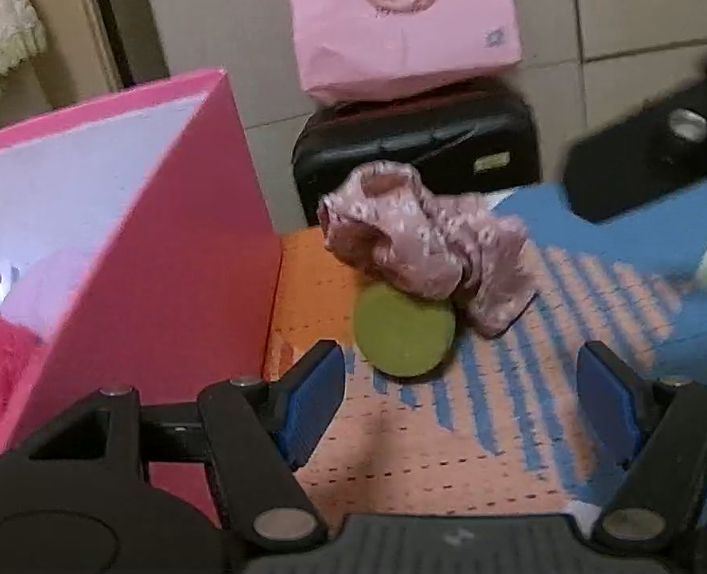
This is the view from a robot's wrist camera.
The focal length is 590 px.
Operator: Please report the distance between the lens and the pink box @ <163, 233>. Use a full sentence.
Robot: The pink box @ <163, 233> appears at a camera distance of 180 millimetres.
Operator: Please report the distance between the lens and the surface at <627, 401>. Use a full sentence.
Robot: The surface at <627, 401> appears at a camera distance of 106 millimetres.
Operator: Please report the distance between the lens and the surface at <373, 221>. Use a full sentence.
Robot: The surface at <373, 221> appears at a camera distance of 184 millimetres.
